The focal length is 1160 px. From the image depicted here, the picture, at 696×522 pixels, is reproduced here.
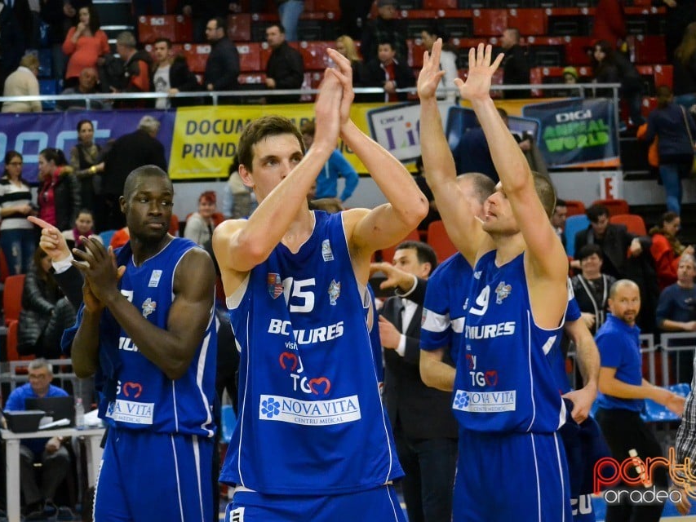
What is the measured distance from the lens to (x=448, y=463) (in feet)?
23.6

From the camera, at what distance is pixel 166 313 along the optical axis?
16.9ft

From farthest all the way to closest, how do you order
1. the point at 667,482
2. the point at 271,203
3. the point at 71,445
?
the point at 71,445 > the point at 667,482 > the point at 271,203

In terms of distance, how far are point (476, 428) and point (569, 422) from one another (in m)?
0.71

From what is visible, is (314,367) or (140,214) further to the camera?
(140,214)

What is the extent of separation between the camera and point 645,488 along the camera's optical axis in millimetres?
8114

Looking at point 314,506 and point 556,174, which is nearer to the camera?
point 314,506

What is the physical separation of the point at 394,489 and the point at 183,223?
36.9ft

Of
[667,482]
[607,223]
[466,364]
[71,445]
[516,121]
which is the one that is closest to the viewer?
[466,364]

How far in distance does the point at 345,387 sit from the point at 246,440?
0.40 meters

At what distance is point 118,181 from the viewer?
13982mm

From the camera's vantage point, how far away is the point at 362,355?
3.97 metres

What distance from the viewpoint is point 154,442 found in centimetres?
511

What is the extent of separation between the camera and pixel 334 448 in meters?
3.88

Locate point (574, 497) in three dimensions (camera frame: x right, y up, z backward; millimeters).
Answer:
(1110, -1160, -5679)

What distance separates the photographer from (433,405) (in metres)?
7.19

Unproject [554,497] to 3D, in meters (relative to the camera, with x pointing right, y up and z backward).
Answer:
(0.87, -1.00, -4.90)

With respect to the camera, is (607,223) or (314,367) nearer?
(314,367)

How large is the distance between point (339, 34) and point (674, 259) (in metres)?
8.27

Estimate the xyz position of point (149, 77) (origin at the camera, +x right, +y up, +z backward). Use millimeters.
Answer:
(-2792, 2580, -16287)

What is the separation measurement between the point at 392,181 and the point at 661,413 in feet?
25.5

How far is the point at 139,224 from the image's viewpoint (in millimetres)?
5214

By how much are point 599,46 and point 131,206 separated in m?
14.1
